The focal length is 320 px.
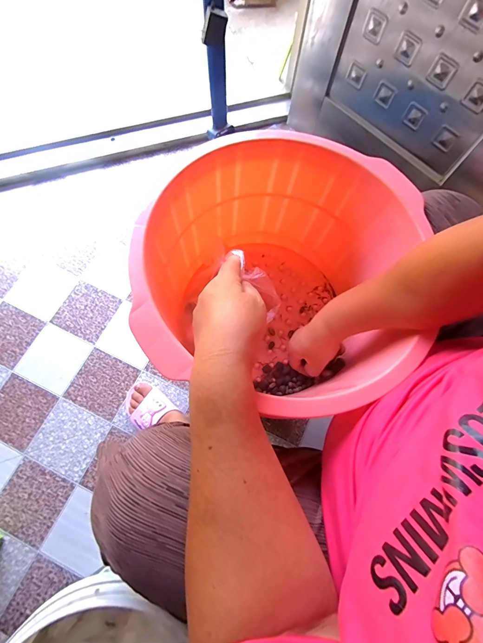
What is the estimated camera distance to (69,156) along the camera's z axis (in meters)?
0.947

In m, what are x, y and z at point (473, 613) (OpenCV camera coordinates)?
(0.092, 0.116, 0.125)

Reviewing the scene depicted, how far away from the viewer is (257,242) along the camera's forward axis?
1.991 ft

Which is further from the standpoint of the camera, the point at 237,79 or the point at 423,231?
the point at 237,79

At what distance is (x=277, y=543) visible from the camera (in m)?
0.229

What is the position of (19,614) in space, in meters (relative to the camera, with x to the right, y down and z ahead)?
(-0.429, 0.566, 0.609)

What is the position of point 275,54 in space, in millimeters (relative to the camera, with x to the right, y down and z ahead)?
(148, -1158, 1370)

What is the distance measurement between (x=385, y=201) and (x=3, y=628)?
100.1 centimetres

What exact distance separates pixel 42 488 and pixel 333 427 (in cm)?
67.4

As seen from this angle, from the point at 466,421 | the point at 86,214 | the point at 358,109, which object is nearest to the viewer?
the point at 466,421

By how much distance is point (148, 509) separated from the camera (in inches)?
10.79

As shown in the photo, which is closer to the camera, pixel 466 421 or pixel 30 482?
pixel 466 421

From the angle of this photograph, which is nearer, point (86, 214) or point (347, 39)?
point (347, 39)

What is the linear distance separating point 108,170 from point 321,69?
658mm

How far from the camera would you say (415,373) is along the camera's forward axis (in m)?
0.328

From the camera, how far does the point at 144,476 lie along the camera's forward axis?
29.1 centimetres

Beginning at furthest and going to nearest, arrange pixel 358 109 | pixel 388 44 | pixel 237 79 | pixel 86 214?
pixel 237 79, pixel 86 214, pixel 358 109, pixel 388 44

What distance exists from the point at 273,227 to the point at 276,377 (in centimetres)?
26.5

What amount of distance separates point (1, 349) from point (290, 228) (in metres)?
0.752

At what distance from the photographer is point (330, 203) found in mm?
485

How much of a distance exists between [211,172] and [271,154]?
0.088 m

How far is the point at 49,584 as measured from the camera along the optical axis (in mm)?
627

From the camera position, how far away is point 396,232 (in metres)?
0.432
